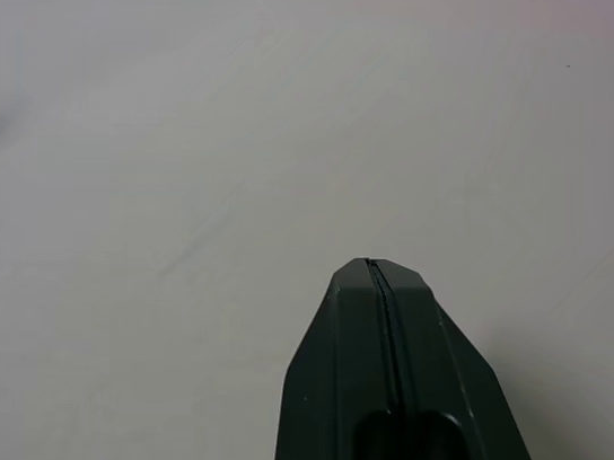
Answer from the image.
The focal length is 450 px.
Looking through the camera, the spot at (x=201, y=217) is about 17.6cm away.
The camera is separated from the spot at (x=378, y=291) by 7.4cm.
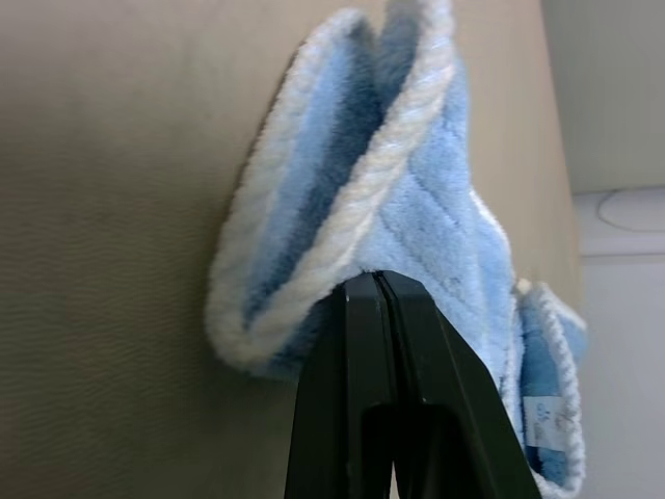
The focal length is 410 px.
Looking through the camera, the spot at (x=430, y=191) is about 10.6cm away.
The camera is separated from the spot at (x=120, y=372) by 6.7cm.
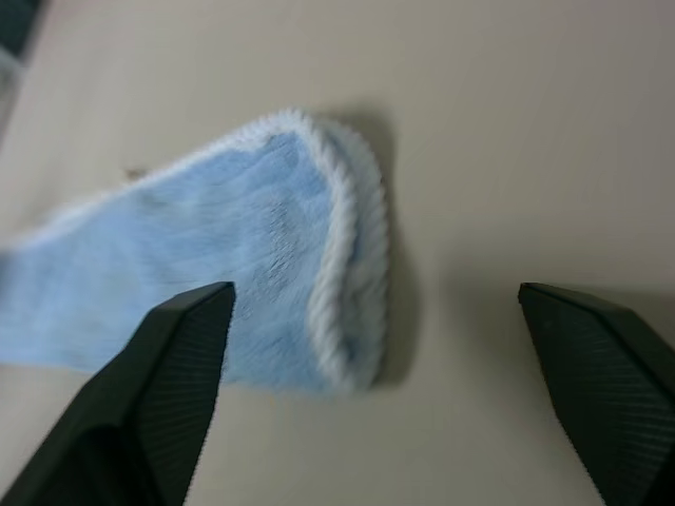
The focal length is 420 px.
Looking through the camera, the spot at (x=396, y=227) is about 12.6cm away.
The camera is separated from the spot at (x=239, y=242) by 15.7cm.
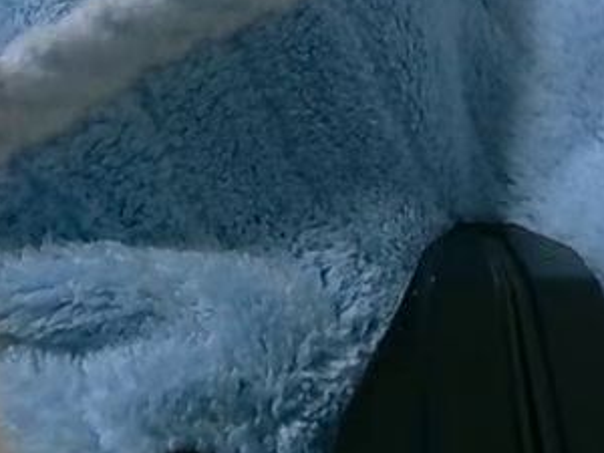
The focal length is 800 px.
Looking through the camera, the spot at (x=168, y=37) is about 8.1cm away.
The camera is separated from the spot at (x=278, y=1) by 8.3cm.
